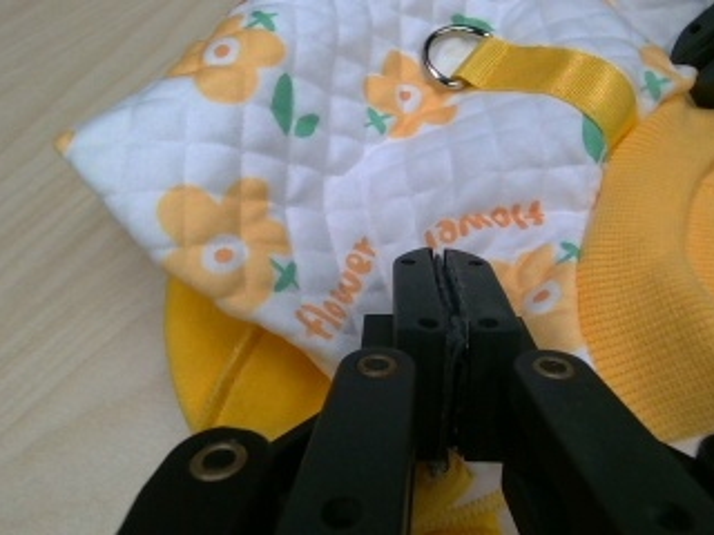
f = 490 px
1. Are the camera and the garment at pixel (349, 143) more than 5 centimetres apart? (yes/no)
yes
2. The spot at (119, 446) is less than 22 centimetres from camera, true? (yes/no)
yes
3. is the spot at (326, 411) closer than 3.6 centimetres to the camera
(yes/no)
no
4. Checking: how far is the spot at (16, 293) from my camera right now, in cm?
Roughly 14.0 centimetres.
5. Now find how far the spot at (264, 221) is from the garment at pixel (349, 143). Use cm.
3.1 centimetres
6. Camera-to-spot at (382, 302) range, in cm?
I'd estimate 10.0 centimetres.
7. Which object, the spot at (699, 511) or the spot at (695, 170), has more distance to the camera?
I think the spot at (695, 170).
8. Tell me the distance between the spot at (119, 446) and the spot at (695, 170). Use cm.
Somewhere around 15.0 centimetres.
